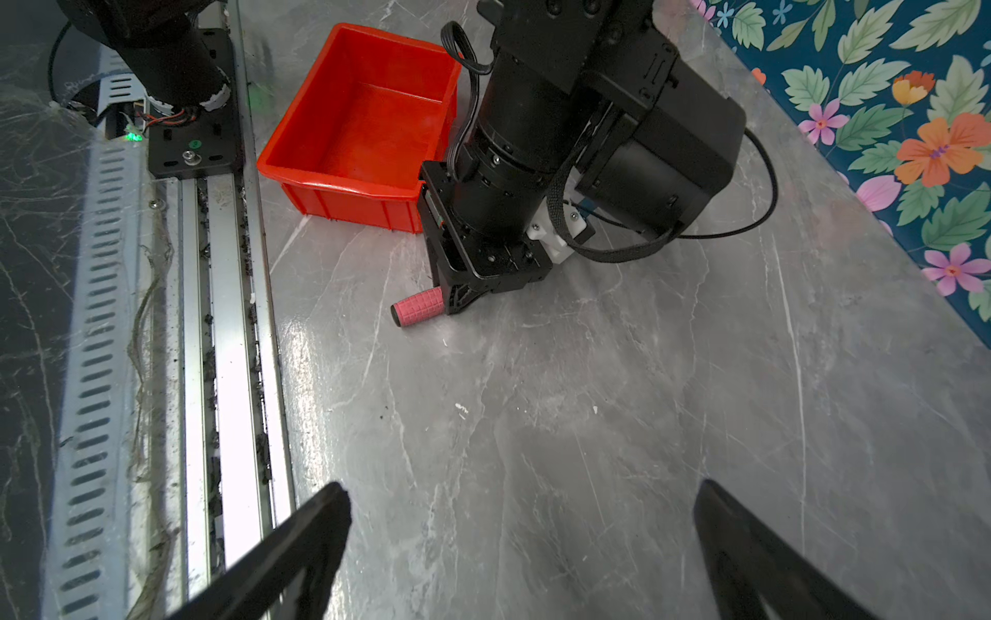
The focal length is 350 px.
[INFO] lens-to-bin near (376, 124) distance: 40 centimetres
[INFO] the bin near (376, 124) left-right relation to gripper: Left
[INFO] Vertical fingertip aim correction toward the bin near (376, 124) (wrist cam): Up
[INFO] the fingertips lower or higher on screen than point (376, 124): Lower
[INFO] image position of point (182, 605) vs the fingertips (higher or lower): Lower
